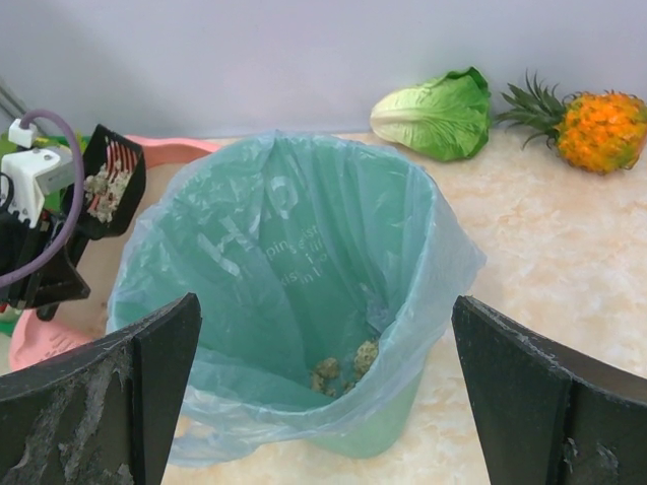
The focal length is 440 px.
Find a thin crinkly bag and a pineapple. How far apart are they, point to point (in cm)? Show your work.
Thin crinkly bag: at (300, 226), depth ≈ 41.8 cm
Pineapple: at (595, 127), depth ≈ 53.9 cm
Offset across the image ≈ 37.7 cm
Depth offset = 53.9 − 41.8 = 12.1 cm
Distance = √(offset across the image² + depth offset²) = √(37.7² + 12.1²) = 39.6 cm
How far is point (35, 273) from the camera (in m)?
0.418
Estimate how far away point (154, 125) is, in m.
0.843
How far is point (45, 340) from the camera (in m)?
0.521
